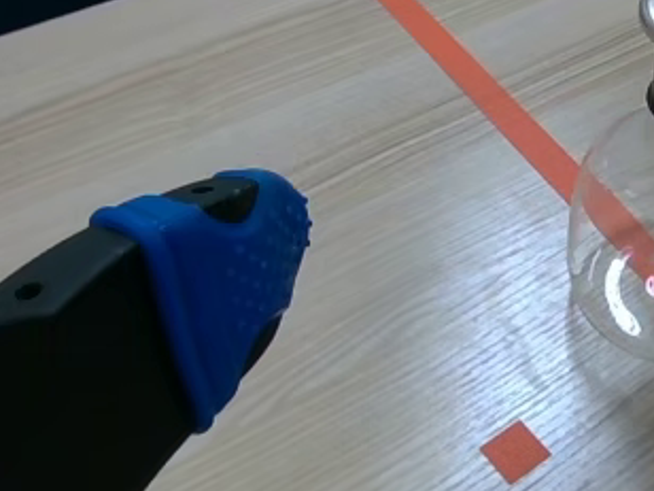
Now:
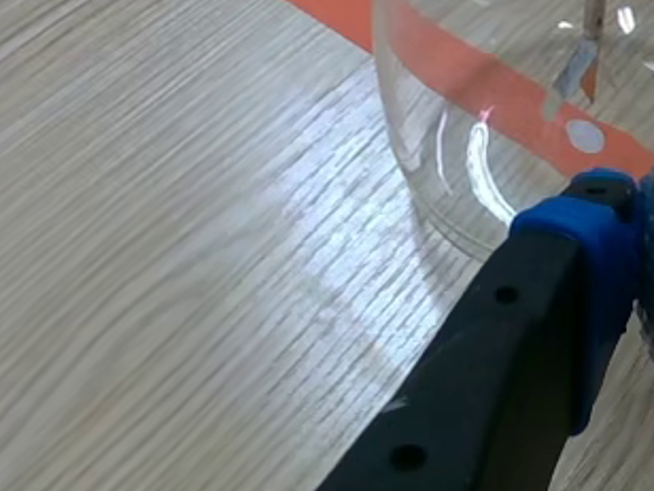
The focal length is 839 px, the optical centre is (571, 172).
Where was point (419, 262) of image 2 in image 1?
[565, 324]
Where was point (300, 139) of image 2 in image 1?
[518, 243]
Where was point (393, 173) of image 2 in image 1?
[564, 273]
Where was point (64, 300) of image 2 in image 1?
[383, 295]
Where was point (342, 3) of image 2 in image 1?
[560, 171]
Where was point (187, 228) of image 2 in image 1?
[450, 275]
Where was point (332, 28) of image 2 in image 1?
[551, 184]
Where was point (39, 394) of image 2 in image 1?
[362, 337]
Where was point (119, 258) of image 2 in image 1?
[413, 281]
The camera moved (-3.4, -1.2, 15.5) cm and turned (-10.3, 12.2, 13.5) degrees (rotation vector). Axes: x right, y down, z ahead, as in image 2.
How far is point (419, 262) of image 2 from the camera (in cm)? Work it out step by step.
Same point in image 1: (565, 324)
Lens distortion: small
Corrected for the turn = (565, 324) rotated by (10.3, -12.2, -13.5) degrees = (405, 192)
Parallax in y = 192 - 262 = -70 px
Pixels from centre = 192 - 172 = 20 px
Depth = (focal length * move down - pixels from centre * move ahead) / parallax = (839 * (-1.2) - 20 * 15.5) / (-70) = (-1006.8 - 310) / (-70) = -1316.8 / (-70) = 18.8 cm
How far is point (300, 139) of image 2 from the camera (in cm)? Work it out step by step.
Same point in image 1: (518, 243)
Lens distortion: small
Corrected for the turn = (518, 243) rotated by (10.3, -12.2, -13.5) degrees = (336, 125)
Parallax in x = 336 - 300 = 36 px
Pixels from centre = 336 - 571 = -235 px
Depth = (focal length * move right - pixels from centre * move ahead) / parallax = (839 * (-3.4) - (-235) * 15.5) / 36 = (-2852.6 - (-3642.5)) / 36 = 789.9 / 36 = 21.9 cm
